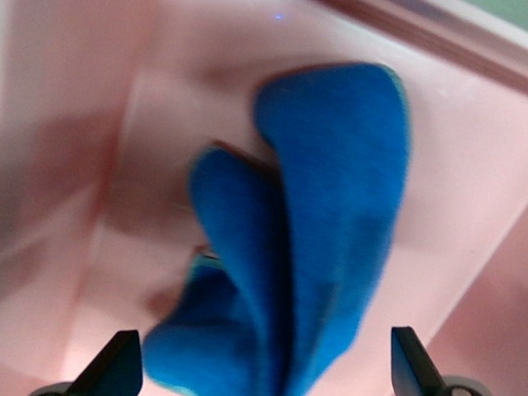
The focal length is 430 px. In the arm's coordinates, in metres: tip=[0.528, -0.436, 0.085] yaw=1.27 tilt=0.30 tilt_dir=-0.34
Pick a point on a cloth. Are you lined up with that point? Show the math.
Cloth: pixel (315, 222)
Going straight down, the gripper lands at: (268, 328)
Offset right in the image ≈ 0.019 m
Offset up in the image ≈ 0.037 m
Image right, in the arm's axes = (cos(yaw), sin(yaw)) = (cos(1.27), sin(1.27)) = (0.296, 0.955)
Image up, in the arm's axes = (-sin(yaw), cos(yaw)) = (-0.955, 0.296)
Move = offset right * image right + offset up * image up = 0.019 * (0.296, 0.955) + 0.037 * (-0.955, 0.296) = (-0.030, 0.029) m
Target = tip + move = (0.528, -0.436) + (-0.030, 0.029) = (0.498, -0.407) m
Distance to move = sqrt((-0.030)^2 + 0.029^2) = 0.042 m
Lined up (within 0.02 m)? 0.042 >= 0.02, so no
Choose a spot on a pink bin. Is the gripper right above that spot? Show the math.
Pink bin: pixel (491, 189)
Going straight down, the gripper lands at: (268, 328)
Offset right in the image ≈ 0.118 m
Offset up in the image ≈ 0.022 m
Image right, in the arm's axes = (cos(yaw), sin(yaw)) = (cos(1.27), sin(1.27)) = (0.296, 0.955)
Image up, in the arm's axes = (-sin(yaw), cos(yaw)) = (-0.955, 0.296)
Move = offset right * image right + offset up * image up = 0.118 * (0.296, 0.955) + 0.022 * (-0.955, 0.296) = (0.014, 0.119) m
Target = tip + move = (0.528, -0.436) + (0.014, 0.119) = (0.542, -0.317) m
Distance to move = sqrt(0.014^2 + 0.119^2) = 0.120 m
Lined up (within 0.02 m)? 0.120 >= 0.02, so no
